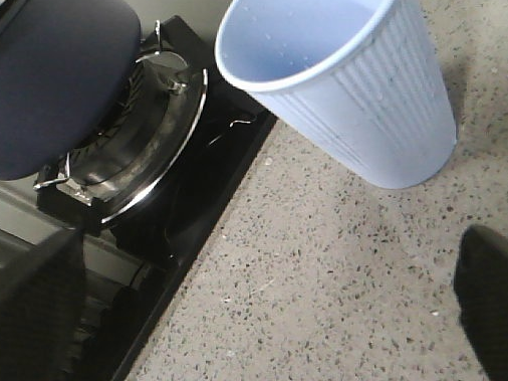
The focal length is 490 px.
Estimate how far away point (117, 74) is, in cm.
31.8
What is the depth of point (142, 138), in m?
0.36
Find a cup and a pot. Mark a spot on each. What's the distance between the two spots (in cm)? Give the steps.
Cup: pixel (321, 36), depth ≈ 22.6 cm
Pot: pixel (47, 38), depth ≈ 28.1 cm
Difference across the image ≈ 15.1 cm
Depth difference = 28.1 - 22.6 = 5.5 cm
Total distance = √(difference across the image² + depth difference²) = √(15.1² + 5.5²) = 16.1 cm
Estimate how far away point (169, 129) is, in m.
0.36
